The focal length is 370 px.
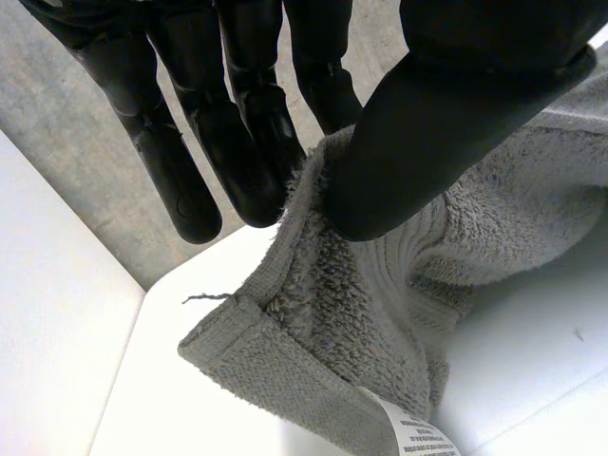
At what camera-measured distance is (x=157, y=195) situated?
64.6cm

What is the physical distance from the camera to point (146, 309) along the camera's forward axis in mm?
612

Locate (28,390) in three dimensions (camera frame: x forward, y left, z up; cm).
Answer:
(37.4, 28.0, -16.2)

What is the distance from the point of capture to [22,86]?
0.55 m

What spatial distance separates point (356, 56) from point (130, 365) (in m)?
0.60

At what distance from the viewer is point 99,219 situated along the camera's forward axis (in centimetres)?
63.8

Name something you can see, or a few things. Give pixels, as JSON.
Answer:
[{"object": "white label", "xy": [413, 432]}]

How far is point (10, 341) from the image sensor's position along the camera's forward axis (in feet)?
1.27

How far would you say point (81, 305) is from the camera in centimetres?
50.8

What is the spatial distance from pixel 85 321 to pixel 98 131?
0.980 ft

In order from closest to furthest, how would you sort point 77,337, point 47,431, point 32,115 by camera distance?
point 47,431
point 77,337
point 32,115

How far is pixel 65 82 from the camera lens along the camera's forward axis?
0.56 meters

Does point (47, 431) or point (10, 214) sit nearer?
point (47, 431)

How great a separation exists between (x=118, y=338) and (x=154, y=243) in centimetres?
19.0

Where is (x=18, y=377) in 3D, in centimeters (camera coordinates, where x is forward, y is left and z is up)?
(37.3, 28.9, -14.8)

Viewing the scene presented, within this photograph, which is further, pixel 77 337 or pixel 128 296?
pixel 128 296

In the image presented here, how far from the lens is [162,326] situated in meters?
0.54

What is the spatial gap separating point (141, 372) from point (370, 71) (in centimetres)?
59.1
